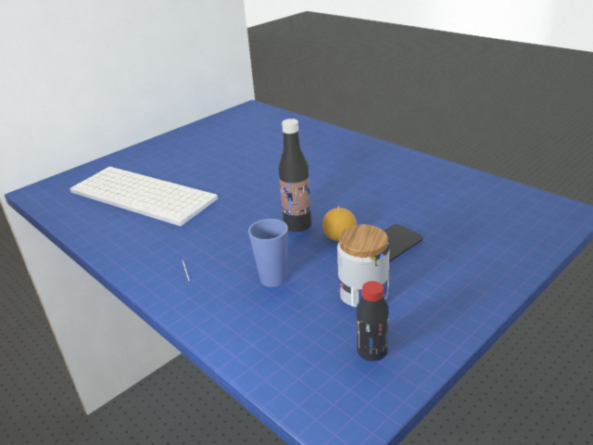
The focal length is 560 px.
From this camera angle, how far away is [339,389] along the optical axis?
2.628ft

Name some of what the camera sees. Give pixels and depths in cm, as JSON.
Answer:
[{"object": "jar", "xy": [361, 260], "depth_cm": 88.7}, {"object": "bottle", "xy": [294, 181], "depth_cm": 109.5}, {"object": "keyboard", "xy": [145, 195], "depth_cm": 130.3}, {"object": "cup", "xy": [270, 250], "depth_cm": 95.7}]

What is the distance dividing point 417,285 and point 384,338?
0.190m

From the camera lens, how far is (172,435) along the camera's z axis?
1737mm

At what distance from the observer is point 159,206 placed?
1.259 meters

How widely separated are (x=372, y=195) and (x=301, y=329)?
1.503 ft

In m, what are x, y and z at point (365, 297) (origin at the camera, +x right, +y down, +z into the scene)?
(0.098, 0.106, 0.794)

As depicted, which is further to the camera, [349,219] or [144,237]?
[144,237]

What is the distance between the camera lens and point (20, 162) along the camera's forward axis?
4.577 feet

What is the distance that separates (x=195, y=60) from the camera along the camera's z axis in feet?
5.415

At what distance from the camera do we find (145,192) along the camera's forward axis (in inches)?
51.78

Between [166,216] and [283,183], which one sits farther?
[166,216]

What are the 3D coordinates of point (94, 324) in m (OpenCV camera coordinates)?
(-0.625, 0.316, 1.721)

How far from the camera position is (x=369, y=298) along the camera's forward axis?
790 millimetres

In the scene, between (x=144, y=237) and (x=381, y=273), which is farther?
(x=144, y=237)

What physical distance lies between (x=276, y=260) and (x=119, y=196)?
1.717ft

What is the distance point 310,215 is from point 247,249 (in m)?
0.153

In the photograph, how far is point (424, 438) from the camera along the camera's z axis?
1.669 m
